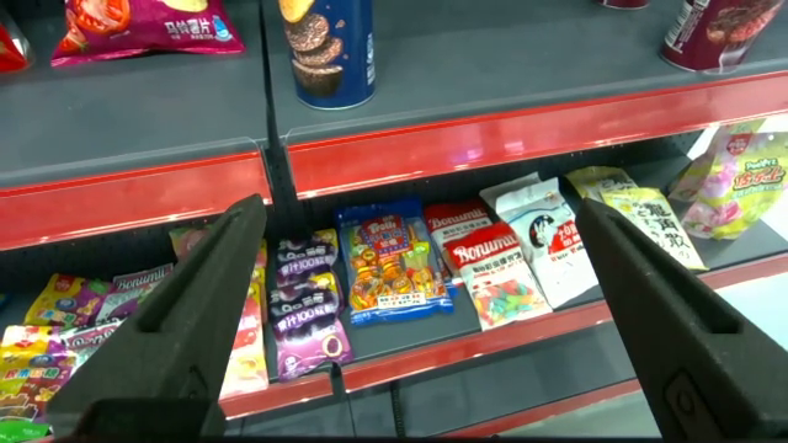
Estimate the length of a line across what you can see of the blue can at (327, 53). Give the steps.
Physical size ~ 5.8 cm
Endpoints: (291, 55), (372, 51)
Size in pixels = sqrt((372 - 291)**2 + (55 - 51)**2) = 81 px
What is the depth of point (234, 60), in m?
0.362
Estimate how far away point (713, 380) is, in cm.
7.3
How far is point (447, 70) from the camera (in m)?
0.336
